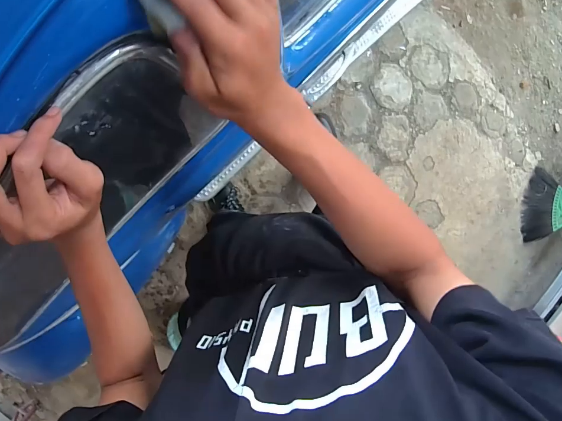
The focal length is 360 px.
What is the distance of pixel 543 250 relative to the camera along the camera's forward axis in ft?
4.974

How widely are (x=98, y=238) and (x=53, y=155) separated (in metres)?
0.106

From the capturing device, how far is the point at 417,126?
1391 mm

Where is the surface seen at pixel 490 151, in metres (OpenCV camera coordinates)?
(0.960, -0.262, 1.447)

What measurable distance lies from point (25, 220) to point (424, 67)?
148.8 cm

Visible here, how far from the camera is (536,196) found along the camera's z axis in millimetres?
1475

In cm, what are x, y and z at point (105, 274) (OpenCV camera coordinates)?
(-14.8, 5.5, 28.0)

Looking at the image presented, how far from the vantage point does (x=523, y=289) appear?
5.141 feet

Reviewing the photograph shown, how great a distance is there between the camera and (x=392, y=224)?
319mm

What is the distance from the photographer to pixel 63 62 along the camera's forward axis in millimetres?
162

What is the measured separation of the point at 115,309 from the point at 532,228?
185.1 cm

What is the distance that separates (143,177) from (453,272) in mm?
374

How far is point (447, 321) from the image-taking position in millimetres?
255

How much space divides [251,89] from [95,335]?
10.98 inches

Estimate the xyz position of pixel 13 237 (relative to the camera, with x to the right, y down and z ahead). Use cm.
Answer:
(-16.5, 1.9, 18.0)

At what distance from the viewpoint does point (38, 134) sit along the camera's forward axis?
0.551ft

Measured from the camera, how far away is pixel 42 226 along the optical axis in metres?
0.183
